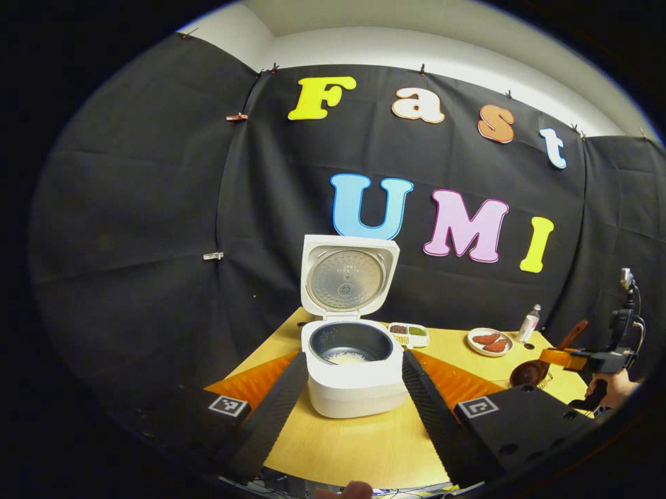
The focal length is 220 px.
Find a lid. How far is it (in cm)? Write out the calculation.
Location: (349, 262)
Endpoints: (301, 274), (390, 280)
Apparent size = √((390 - 301)² + (280 - 274)²) = 89 px
Actual size ≈ 23.2 cm
Distance from the camera = focal length · actual size / apparent size = 220 · 23.2 / 89 = 57.3 cm
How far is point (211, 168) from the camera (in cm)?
71.9
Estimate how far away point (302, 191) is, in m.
0.864
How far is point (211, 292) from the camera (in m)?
0.846
